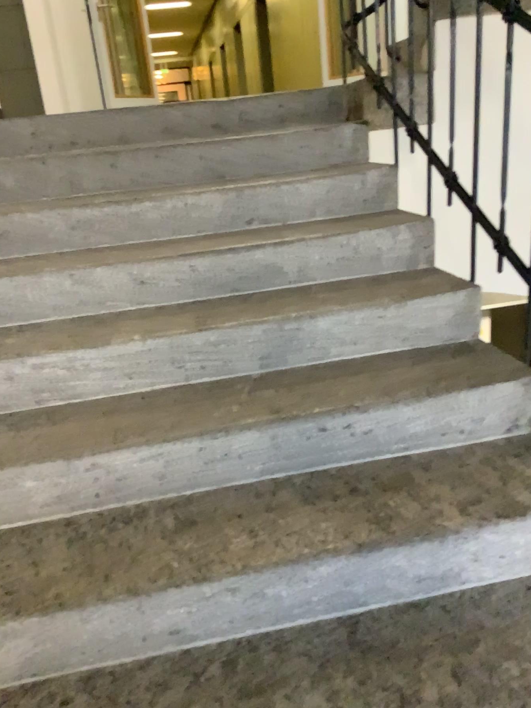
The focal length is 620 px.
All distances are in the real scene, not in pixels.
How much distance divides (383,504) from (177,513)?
446mm

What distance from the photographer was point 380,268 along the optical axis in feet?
6.50

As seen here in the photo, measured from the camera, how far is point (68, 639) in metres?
1.16

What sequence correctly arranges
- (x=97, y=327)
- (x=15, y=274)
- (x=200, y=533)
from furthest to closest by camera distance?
(x=15, y=274)
(x=97, y=327)
(x=200, y=533)

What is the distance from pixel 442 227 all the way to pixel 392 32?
81cm

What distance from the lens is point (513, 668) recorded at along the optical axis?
3.57ft

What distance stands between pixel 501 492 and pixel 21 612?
0.98 m

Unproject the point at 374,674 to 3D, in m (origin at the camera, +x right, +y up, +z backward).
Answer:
(0.19, -0.57, -1.10)

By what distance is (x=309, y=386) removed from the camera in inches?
61.6

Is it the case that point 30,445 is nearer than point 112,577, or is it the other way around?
point 112,577

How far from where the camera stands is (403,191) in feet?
7.46

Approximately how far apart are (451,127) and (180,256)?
1124mm

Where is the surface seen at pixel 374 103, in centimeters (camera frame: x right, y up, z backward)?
(42, 97, -240)

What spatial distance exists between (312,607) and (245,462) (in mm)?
354

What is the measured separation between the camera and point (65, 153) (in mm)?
2400

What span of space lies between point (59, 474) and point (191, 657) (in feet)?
1.57

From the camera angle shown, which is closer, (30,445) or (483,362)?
(30,445)

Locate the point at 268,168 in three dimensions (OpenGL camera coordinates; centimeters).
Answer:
(1, 72, -240)

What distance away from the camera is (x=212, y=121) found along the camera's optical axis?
2569 millimetres

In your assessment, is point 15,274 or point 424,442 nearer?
point 424,442

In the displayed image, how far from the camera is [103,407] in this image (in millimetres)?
1559

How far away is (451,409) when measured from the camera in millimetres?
1498

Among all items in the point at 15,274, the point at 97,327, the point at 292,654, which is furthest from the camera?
the point at 15,274
